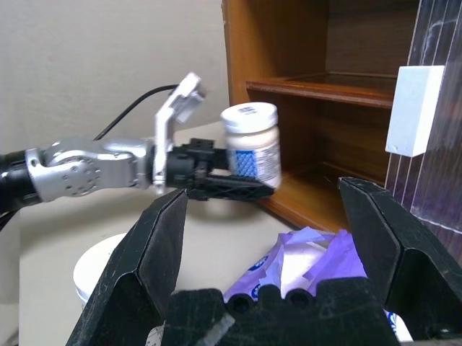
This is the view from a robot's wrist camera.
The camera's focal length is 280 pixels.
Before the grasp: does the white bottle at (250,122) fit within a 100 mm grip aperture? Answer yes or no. Yes.
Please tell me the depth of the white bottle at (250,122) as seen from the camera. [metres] 0.272
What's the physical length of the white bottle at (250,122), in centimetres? 8.0
